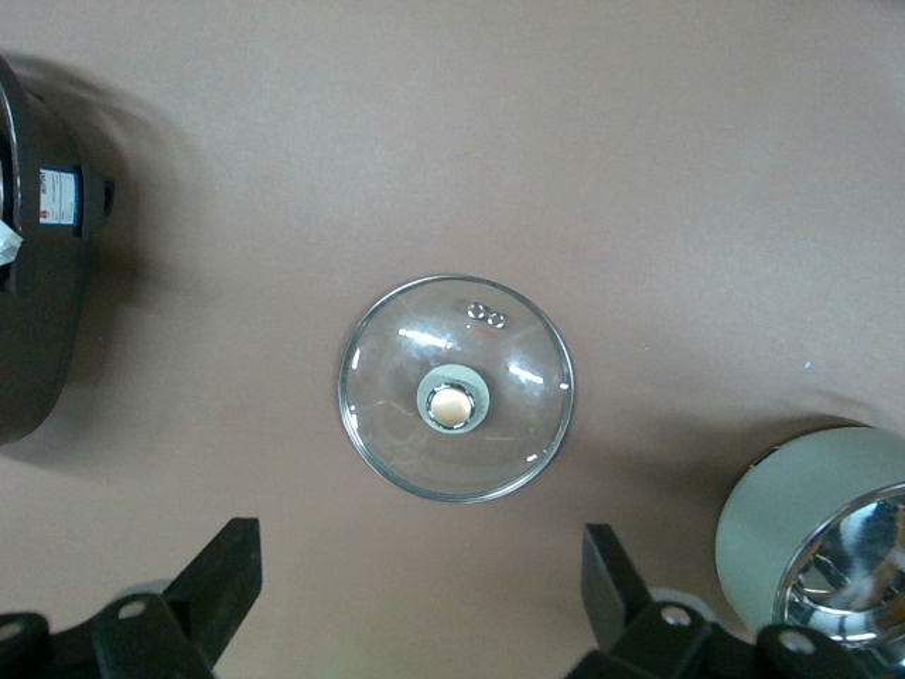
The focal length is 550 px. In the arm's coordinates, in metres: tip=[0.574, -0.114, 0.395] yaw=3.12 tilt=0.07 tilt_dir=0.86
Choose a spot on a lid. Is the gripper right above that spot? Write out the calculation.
Lid: at (457, 382)
Where the gripper would land: (465, 349)
Error right in the image ≈ -0.007 m
Error up in the image ≈ -0.026 m
Image right, in the arm's axes = (cos(yaw), sin(yaw)) = (cos(3.12), sin(3.12)) = (-1.000, 0.022)
Image up, in the arm's axes = (-sin(yaw), cos(yaw)) = (-0.022, -1.000)
Move = error right × image right + error up × image up = -0.007 × (-1.000, 0.022) + (-0.026) × (-0.022, -1.000) = (0.008, 0.026) m
New position = tip + move = (0.574, -0.114) + (0.008, 0.026) = (0.582, -0.088) m
Length of the move = √(0.008² + 0.026²) = 0.027 m
Lined up (within 0.02 m)? 0.027 ≥ 0.02, so no
